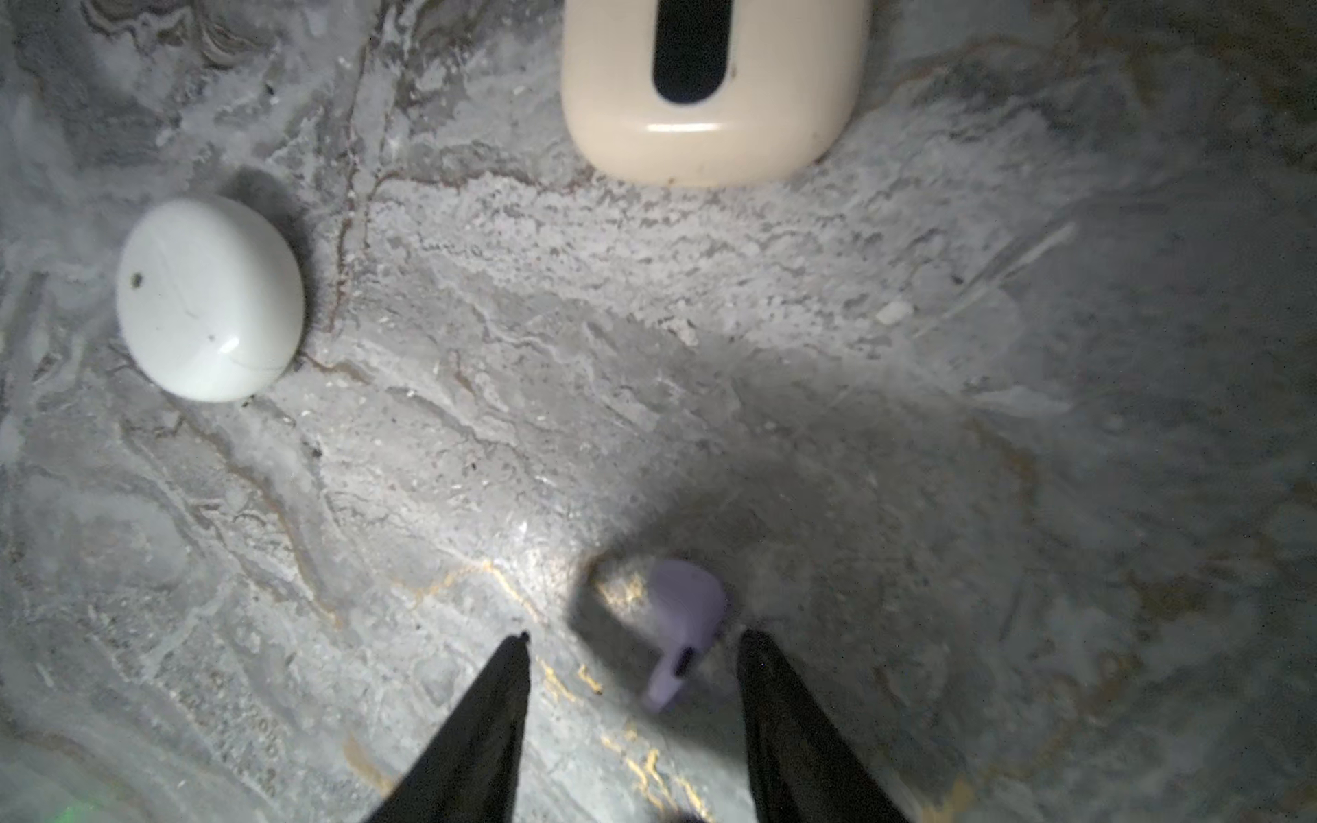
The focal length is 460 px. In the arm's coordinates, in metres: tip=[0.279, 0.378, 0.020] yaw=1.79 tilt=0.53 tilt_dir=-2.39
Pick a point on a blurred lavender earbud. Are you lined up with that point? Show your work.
Blurred lavender earbud: at (684, 626)
Where the gripper would land: (643, 637)
Error right in the image ≈ 0.010 m
Error up in the image ≈ 0.004 m
Image right, in the arm's axes = (cos(yaw), sin(yaw)) = (cos(1.79), sin(1.79)) = (-0.217, 0.976)
Image up, in the arm's axes = (-sin(yaw), cos(yaw)) = (-0.976, -0.217)
Move = error right * image right + error up * image up = 0.010 * (-0.217, 0.976) + 0.004 * (-0.976, -0.217) = (-0.006, 0.009) m
New position = tip + move = (0.279, 0.378) + (-0.006, 0.009) = (0.273, 0.387) m
Length of the move = sqrt((-0.006)^2 + 0.009^2) = 0.011 m
Lined up (within 0.02 m)? 0.011 < 0.02, so yes
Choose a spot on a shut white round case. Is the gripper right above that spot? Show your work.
Shut white round case: at (210, 297)
Where the gripper would land: (643, 637)
Error right in the image ≈ -0.099 m
Error up in the image ≈ 0.073 m
Image right, in the arm's axes = (cos(yaw), sin(yaw)) = (cos(1.79), sin(1.79)) = (-0.217, 0.976)
Image up, in the arm's axes = (-sin(yaw), cos(yaw)) = (-0.976, -0.217)
Move = error right * image right + error up * image up = -0.099 * (-0.217, 0.976) + 0.073 * (-0.976, -0.217) = (-0.050, -0.112) m
New position = tip + move = (0.279, 0.378) + (-0.050, -0.112) = (0.229, 0.266) m
Length of the move = sqrt((-0.050)^2 + (-0.112)^2) = 0.123 m
Lined up (within 0.02 m)? 0.123 >= 0.02, so no
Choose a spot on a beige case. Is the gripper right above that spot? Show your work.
Beige case: at (712, 86)
Where the gripper would land: (643, 637)
Error right in the image ≈ 0.020 m
Error up in the image ≈ 0.097 m
Image right, in the arm's axes = (cos(yaw), sin(yaw)) = (cos(1.79), sin(1.79)) = (-0.217, 0.976)
Image up, in the arm's axes = (-sin(yaw), cos(yaw)) = (-0.976, -0.217)
Move = error right * image right + error up * image up = 0.020 * (-0.217, 0.976) + 0.097 * (-0.976, -0.217) = (-0.099, -0.002) m
New position = tip + move = (0.279, 0.378) + (-0.099, -0.002) = (0.180, 0.376) m
Length of the move = sqrt((-0.099)^2 + (-0.002)^2) = 0.099 m
Lined up (within 0.02 m)? 0.099 >= 0.02, so no
